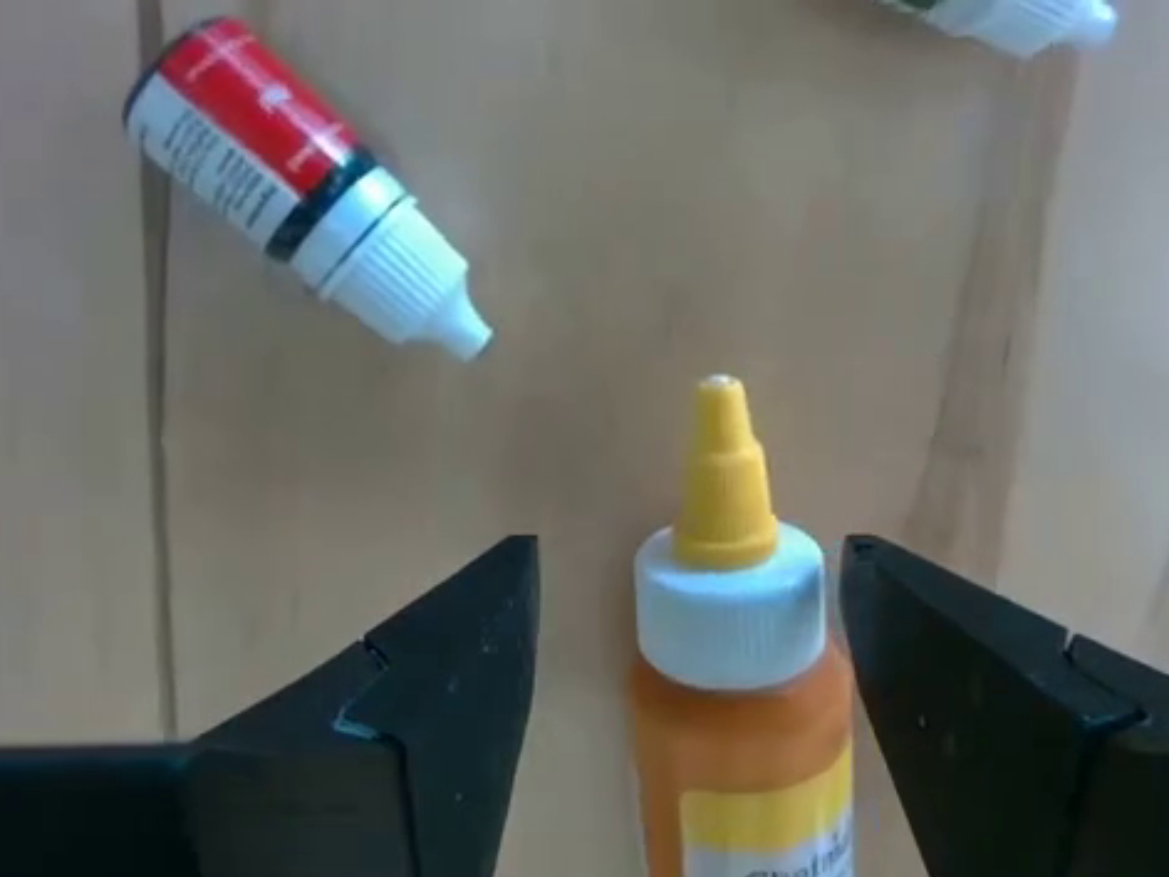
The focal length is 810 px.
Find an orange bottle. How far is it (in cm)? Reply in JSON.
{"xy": [729, 670], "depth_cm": 10.3}
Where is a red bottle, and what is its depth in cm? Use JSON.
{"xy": [291, 162], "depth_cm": 9.3}
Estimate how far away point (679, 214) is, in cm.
11.8
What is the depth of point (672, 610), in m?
0.105
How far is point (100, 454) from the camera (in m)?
0.114
